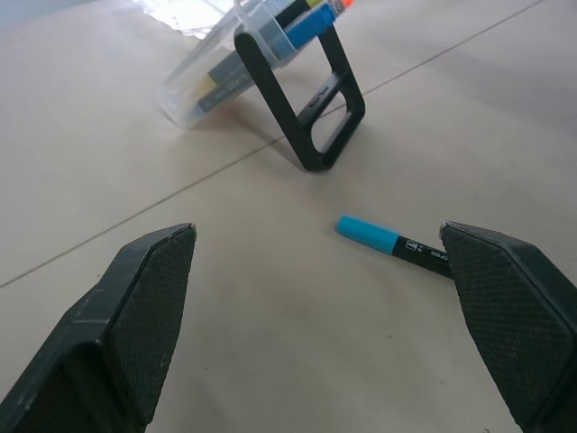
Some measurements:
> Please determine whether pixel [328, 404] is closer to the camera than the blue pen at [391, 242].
Yep.
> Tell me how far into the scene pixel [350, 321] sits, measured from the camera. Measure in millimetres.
About 163 mm.
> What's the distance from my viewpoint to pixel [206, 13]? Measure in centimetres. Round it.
About 36 cm.
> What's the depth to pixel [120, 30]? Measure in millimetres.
About 396 mm.
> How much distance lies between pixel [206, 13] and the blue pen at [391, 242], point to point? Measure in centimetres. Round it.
About 32 cm.
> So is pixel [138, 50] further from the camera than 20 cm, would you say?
Yep.
